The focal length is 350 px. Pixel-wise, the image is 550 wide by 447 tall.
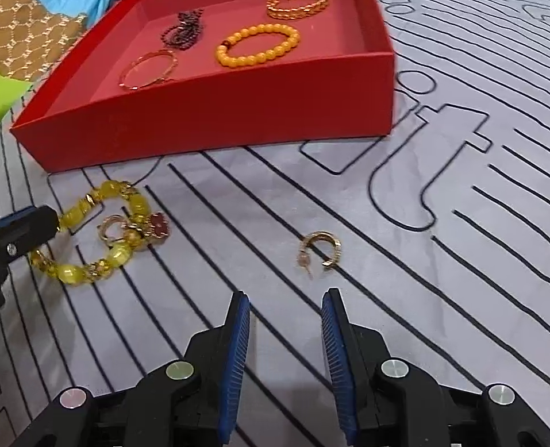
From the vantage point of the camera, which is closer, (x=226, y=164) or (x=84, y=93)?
(x=226, y=164)

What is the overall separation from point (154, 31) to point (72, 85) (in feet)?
0.411

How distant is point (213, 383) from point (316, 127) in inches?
5.37

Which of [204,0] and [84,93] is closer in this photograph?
[84,93]

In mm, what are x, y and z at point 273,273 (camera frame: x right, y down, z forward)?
(-1, 21, 152)

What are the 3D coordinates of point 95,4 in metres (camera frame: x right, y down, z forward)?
(-0.289, -0.347, 0.437)

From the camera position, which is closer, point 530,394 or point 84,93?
point 530,394

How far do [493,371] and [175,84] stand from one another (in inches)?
7.26

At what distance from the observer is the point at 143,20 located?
339 mm

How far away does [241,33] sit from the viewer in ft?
0.874

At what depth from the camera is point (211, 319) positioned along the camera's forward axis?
146mm

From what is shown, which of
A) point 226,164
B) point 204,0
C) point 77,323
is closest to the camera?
point 77,323

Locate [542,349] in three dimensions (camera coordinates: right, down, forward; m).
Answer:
(0.105, 0.051, 0.106)

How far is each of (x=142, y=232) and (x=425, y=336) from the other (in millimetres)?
141

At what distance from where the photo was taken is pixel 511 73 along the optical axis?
0.191 meters

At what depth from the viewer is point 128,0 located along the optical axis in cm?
30.4

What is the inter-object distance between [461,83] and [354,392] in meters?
0.202

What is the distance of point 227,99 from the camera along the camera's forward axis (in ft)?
0.535

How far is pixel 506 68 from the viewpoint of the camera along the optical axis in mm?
195

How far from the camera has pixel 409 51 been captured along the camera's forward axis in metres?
0.220

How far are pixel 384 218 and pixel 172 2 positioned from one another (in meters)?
0.340

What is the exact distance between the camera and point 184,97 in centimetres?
16.4

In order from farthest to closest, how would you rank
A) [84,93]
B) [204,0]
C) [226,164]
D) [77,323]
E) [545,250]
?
[204,0]
[84,93]
[226,164]
[77,323]
[545,250]
